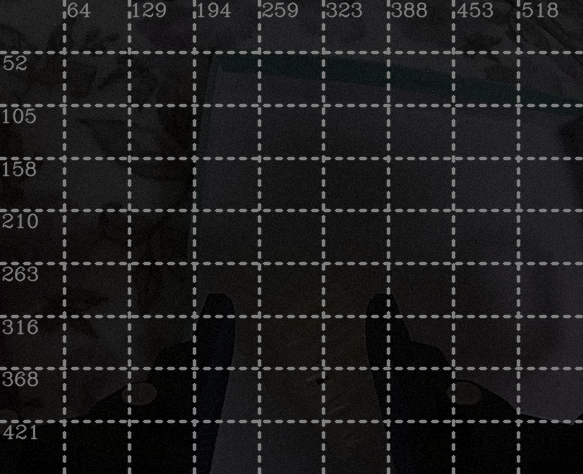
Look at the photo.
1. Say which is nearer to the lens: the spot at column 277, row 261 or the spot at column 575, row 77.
The spot at column 277, row 261 is closer.
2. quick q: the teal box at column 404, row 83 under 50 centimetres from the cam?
Yes
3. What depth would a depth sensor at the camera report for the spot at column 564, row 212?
About 23.7 centimetres.
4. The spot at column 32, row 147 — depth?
Roughly 20.3 centimetres from the viewpoint.
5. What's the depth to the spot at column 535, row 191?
Its depth is about 23.8 centimetres.
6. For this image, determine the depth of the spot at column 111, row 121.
21.5 centimetres or so.
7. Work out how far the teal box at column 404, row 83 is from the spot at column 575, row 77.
I get 17.2 centimetres.
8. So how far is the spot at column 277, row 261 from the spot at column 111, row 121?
My estimate is 10.9 centimetres.
